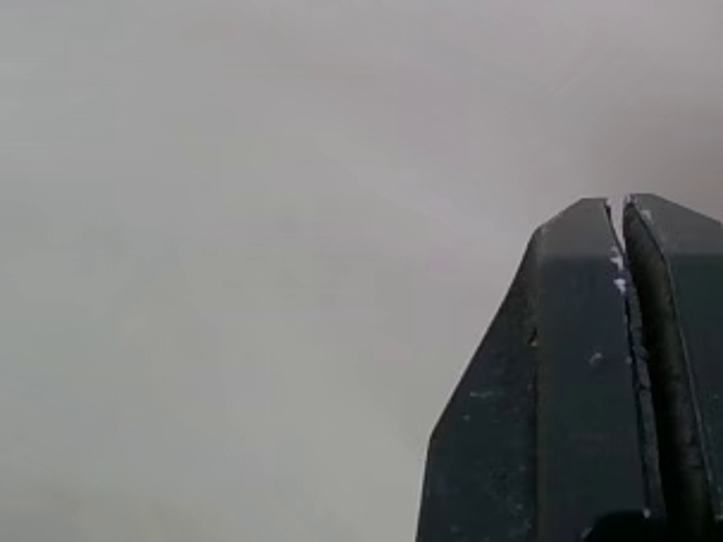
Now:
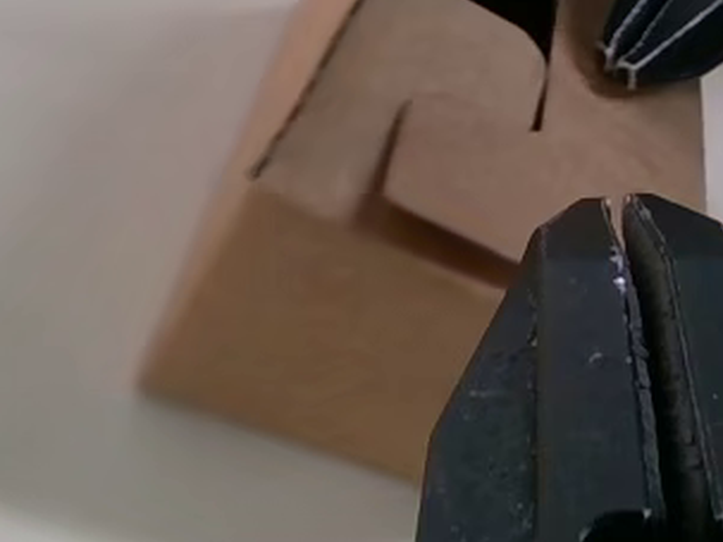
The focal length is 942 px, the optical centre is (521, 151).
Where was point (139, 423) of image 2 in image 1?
hidden
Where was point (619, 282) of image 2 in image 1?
on the gripper
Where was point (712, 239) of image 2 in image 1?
on the gripper
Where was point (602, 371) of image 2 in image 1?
on the gripper
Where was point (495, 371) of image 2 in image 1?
on the gripper
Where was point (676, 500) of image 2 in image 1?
on the gripper
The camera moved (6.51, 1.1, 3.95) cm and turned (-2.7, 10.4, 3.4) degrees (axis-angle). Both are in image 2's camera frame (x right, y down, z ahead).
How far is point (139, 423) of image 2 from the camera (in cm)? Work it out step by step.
Same point in image 1: hidden, so can't triangulate
Depth ≈ 14.0 cm
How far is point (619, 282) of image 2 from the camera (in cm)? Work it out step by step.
Same point in image 1: it moves with the camera, so can't triangulate
Depth ≈ 7.5 cm
